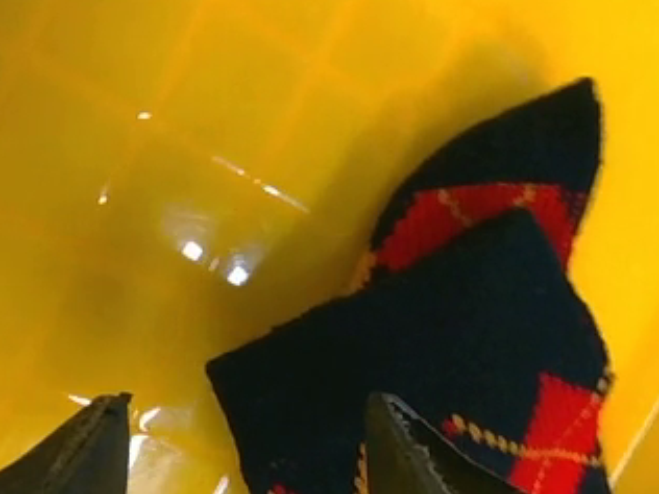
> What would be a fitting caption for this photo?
A dark patterned sock lies on a shiny yellow surface, with the gripper's fingers at the bottom edge.
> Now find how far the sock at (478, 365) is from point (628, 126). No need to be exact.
84 millimetres.
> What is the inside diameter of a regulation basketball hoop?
A regulation basketball hoop is 18 inches, or about 46 centimetres, across on the inside.
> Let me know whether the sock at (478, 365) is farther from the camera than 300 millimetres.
No.
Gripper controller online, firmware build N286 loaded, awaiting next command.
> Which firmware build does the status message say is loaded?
The loaded firmware build is N286.
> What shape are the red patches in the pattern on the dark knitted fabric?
Diamond-like
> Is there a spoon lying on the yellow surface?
No, there is no spoon on the yellow surface.
